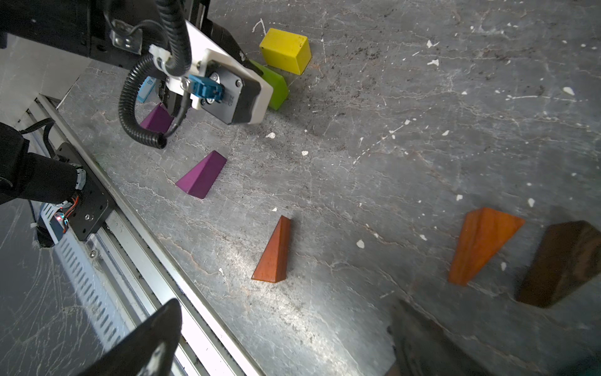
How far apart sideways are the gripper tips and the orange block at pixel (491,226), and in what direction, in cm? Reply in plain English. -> With respect to the gripper tips, the lateral displacement of the orange block at pixel (491,226) is 14.9 centimeters to the right.
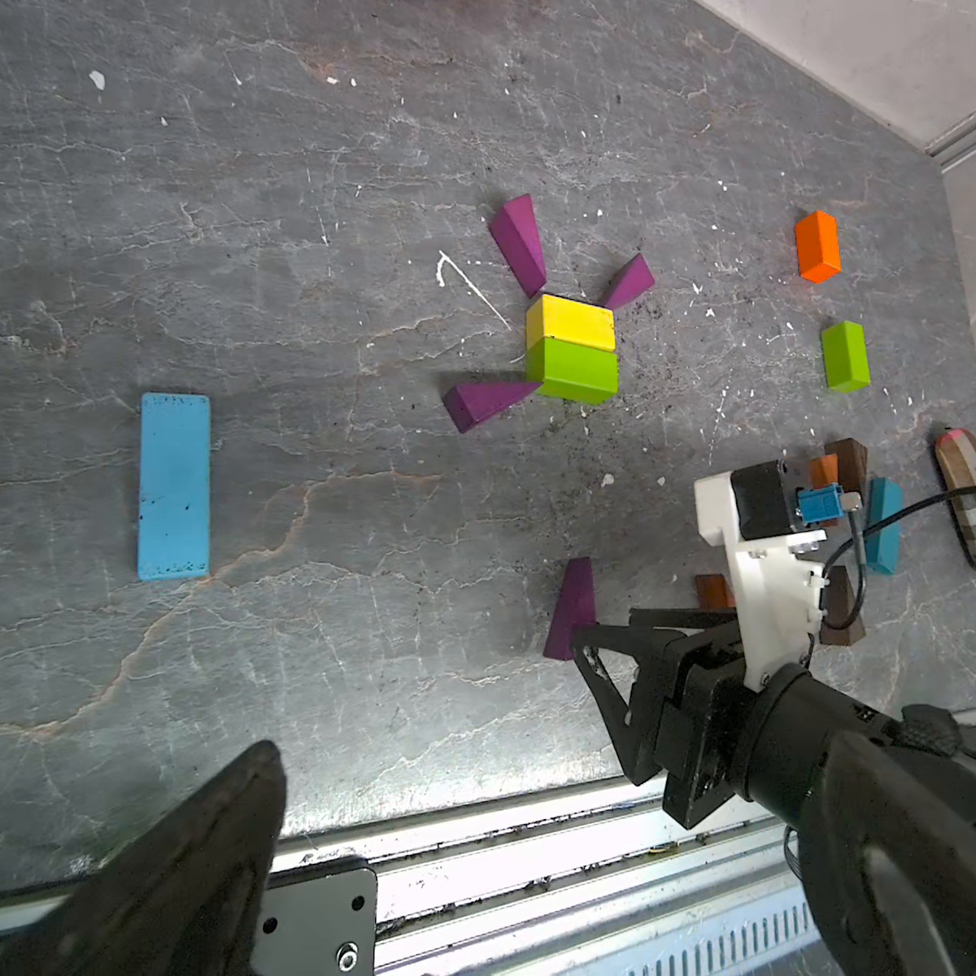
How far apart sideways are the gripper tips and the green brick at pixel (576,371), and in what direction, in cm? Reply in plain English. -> With respect to the gripper tips, the lateral displacement of the green brick at pixel (576,371) is 1.5 centimeters to the right.
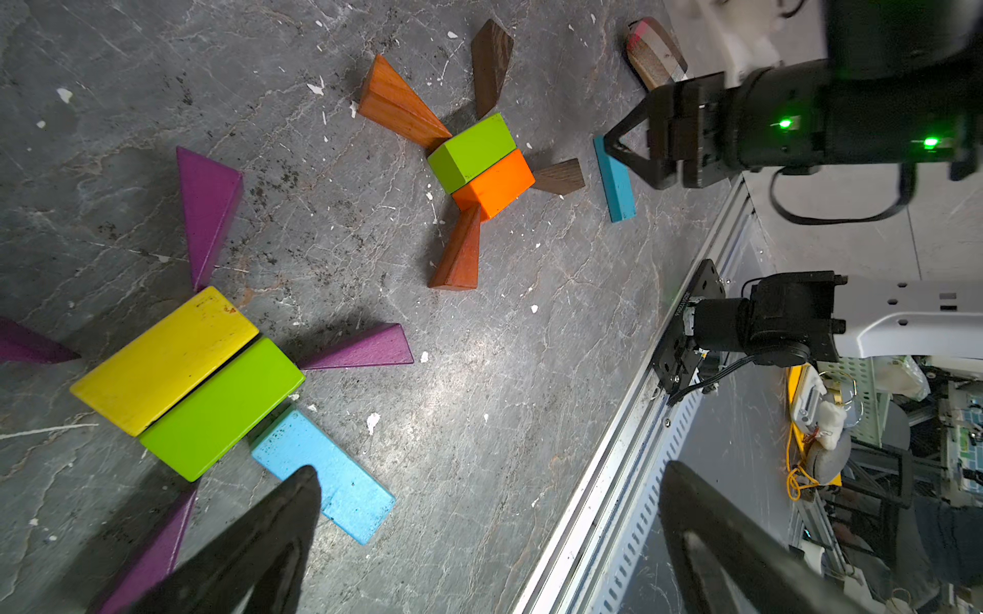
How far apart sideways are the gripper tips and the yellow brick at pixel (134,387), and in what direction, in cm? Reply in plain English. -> With respect to the gripper tips, the lateral displacement of the yellow brick at pixel (134,387) is 14.9 centimeters to the left.
